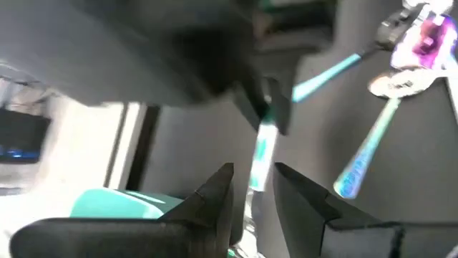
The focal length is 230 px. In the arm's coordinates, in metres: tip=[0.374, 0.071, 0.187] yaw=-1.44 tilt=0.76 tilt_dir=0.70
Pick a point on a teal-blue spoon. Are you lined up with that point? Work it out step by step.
Teal-blue spoon: pixel (261, 146)
Where the gripper would land if it went straight down: (266, 174)
Gap right in the image ≈ -0.003 m
Gap up in the image ≈ 0.017 m
Image right, in the arm's axes = (cos(yaw), sin(yaw)) = (cos(-1.44), sin(-1.44)) = (0.130, -0.991)
Image up, in the arm's axes = (-sin(yaw), cos(yaw)) = (0.991, 0.130)
Move = gap right × image right + gap up × image up = -0.003 × (0.130, -0.991) + 0.017 × (0.991, 0.130) = (0.016, 0.005) m
Target = tip + move = (0.374, 0.071) + (0.016, 0.005) = (0.390, 0.076) m
Distance to move = √(0.016² + 0.005²) = 0.017 m
Lined up (within 0.02 m)? 0.017 < 0.02, so yes
